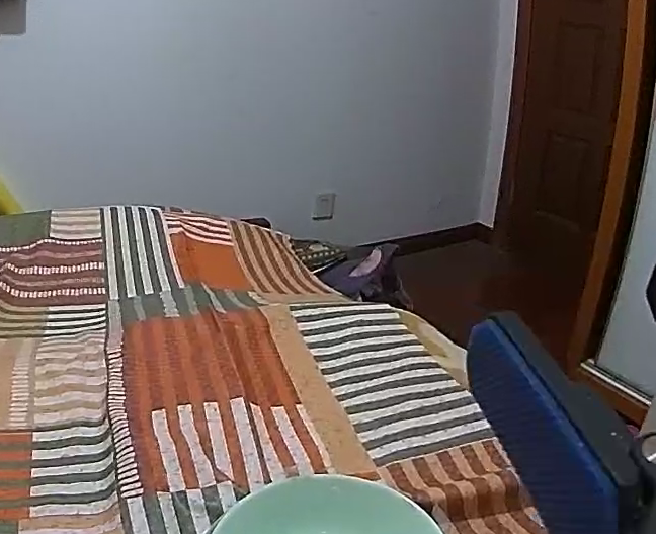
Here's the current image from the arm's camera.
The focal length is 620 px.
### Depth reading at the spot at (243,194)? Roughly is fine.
approximately 1982 mm

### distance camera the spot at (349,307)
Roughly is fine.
approximately 749 mm

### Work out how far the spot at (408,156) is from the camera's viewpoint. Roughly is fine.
approximately 2327 mm

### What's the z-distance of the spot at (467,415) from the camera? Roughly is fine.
approximately 572 mm

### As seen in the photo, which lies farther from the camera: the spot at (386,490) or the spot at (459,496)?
the spot at (459,496)

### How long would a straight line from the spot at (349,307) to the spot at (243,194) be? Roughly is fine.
approximately 1300 mm

